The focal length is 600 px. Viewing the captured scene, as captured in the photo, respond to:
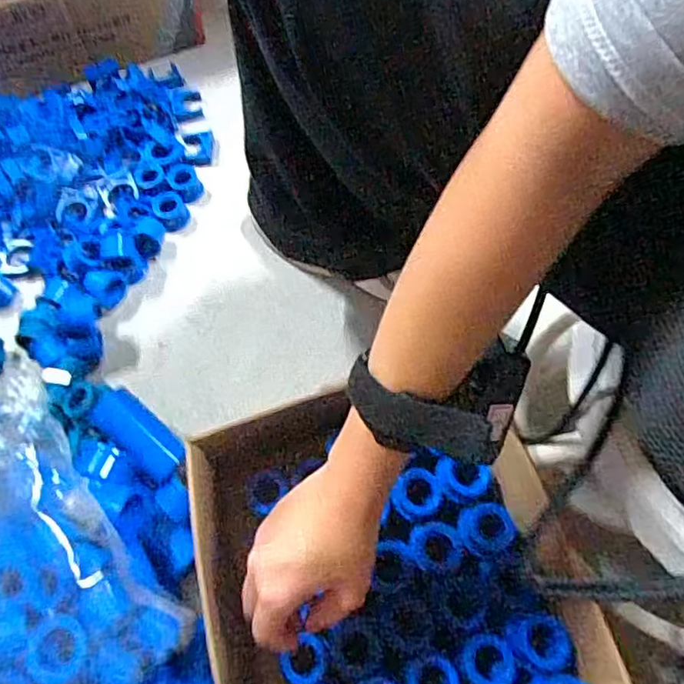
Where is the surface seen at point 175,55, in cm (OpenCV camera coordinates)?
(-21.2, -36.5, 71.8)

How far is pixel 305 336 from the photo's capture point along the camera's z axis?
0.595m

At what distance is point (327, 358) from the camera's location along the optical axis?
0.583m

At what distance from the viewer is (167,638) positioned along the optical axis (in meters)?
0.414

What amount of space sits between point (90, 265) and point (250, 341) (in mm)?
174

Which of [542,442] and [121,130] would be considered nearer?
[542,442]

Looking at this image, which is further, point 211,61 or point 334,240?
point 211,61

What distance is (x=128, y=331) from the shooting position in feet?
1.919

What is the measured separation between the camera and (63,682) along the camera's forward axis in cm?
38.9

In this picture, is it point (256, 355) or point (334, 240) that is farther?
point (256, 355)

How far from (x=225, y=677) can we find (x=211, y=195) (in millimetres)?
448

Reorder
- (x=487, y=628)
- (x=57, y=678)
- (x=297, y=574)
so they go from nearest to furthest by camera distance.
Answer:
(x=297, y=574), (x=57, y=678), (x=487, y=628)

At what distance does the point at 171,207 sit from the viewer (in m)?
0.619

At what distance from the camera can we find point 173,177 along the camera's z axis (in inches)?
24.62

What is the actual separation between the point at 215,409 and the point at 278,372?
69 mm

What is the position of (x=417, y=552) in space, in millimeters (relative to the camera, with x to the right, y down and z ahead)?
(53, 149, 456)

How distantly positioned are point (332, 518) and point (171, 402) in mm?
274

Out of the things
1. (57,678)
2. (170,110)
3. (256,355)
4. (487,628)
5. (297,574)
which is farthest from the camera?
(170,110)

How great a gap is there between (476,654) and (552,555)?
0.084 metres

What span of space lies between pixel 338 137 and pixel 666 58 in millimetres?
237

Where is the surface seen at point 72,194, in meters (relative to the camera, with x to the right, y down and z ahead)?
(-0.285, -0.157, 0.605)

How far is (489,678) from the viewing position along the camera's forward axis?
1.395 ft

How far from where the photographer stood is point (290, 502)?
371 millimetres
